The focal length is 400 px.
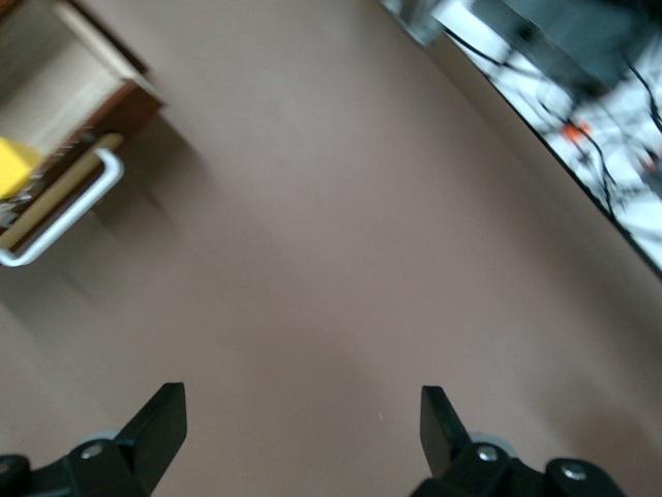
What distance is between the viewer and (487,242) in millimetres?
586

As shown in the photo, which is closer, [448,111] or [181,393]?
[181,393]

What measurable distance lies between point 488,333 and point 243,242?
1.258 feet

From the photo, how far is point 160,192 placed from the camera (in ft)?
1.911

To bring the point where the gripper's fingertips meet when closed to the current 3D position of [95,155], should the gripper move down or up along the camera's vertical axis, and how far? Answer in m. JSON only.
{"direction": "up", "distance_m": 0.164}

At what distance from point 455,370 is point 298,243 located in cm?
29.6

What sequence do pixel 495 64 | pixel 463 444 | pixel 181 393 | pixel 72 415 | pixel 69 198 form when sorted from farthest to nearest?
pixel 72 415 → pixel 495 64 → pixel 69 198 → pixel 181 393 → pixel 463 444

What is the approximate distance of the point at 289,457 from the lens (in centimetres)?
58.8

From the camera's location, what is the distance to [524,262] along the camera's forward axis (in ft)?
1.923

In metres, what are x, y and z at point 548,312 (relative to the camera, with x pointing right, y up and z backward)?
(0.317, -0.091, -0.586)

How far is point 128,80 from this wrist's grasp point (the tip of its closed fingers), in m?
0.379

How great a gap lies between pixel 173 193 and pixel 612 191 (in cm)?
61.8

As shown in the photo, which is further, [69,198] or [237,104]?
[237,104]

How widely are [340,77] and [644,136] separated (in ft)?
1.377

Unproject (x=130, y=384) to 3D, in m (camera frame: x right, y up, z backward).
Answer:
(-0.300, -0.199, -0.587)

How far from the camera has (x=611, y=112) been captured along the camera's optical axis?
21.12 inches

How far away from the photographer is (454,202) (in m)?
0.586

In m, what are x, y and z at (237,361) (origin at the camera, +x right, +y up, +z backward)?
(-0.141, -0.164, -0.587)

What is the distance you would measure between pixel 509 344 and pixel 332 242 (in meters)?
0.300

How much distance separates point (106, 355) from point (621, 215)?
0.757m

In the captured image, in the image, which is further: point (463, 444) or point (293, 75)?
point (293, 75)

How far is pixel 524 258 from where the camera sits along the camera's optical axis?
586mm

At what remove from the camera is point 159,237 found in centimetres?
58.5

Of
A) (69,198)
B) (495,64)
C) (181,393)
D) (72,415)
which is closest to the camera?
(181,393)

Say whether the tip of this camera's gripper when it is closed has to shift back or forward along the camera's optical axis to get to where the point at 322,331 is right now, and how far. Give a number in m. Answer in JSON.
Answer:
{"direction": "forward", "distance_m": 0.423}

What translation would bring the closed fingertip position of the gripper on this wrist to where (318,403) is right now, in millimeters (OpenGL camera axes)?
(-12, -165, -424)

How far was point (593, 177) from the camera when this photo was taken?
54.7 cm
